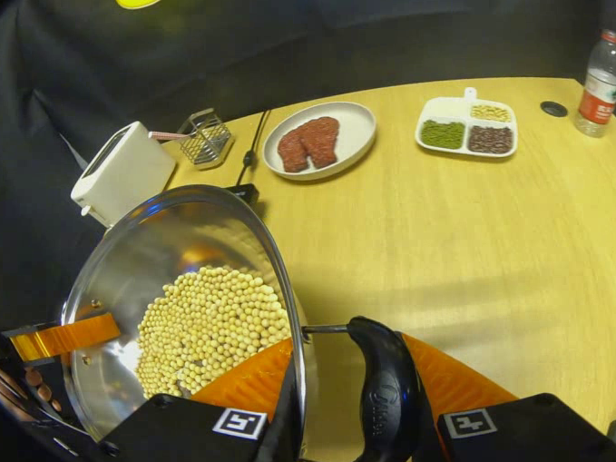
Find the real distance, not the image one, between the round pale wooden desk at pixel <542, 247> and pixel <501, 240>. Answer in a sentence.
distance from the round pale wooden desk at pixel <542, 247> to pixel <501, 240> is roughly 2.0 inches
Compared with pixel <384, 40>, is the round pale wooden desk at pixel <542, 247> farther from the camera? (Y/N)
N
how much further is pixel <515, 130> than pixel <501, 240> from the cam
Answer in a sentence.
Subtracting the depth of pixel <501, 240> from that of pixel <515, 130> gives 2.2 inches.
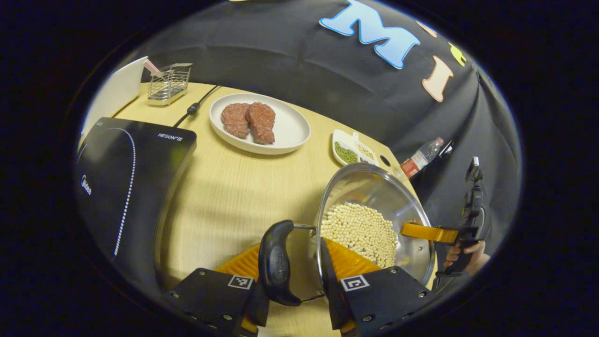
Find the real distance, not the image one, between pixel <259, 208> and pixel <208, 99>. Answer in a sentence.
distance from pixel <259, 208> to pixel <208, 99> is roughly 13.1 inches
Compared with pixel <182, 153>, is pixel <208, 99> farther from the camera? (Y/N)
Y
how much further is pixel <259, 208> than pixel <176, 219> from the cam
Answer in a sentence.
Subtracting the depth of pixel <176, 219> from that of pixel <259, 208> gives 2.5 inches.
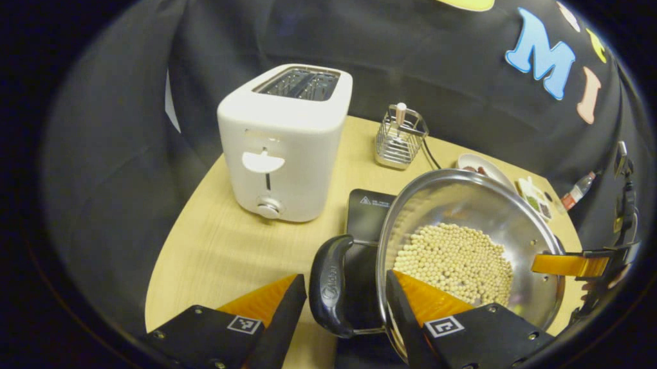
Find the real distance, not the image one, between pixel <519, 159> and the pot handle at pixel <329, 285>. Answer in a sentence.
distance from pixel <519, 159> to the pot handle at pixel <329, 285> is roughly 35.0 inches
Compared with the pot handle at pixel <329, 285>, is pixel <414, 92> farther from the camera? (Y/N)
Y
